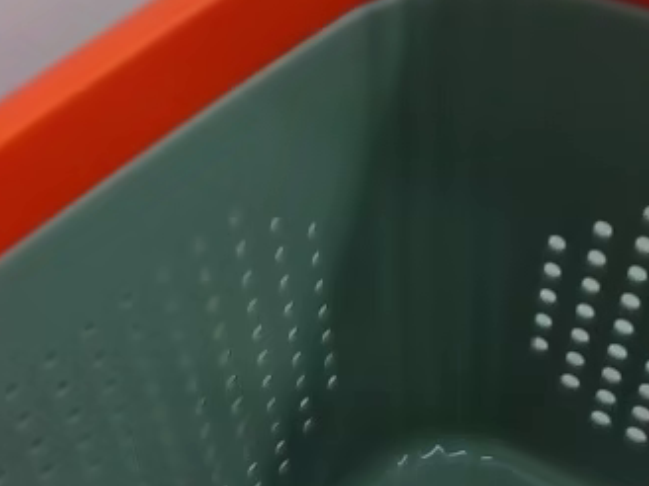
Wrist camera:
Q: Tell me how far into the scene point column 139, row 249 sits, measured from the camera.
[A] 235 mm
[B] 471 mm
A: A
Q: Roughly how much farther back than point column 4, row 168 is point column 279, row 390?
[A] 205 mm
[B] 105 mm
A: B
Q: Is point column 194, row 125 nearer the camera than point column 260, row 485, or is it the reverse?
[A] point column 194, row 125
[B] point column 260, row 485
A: A
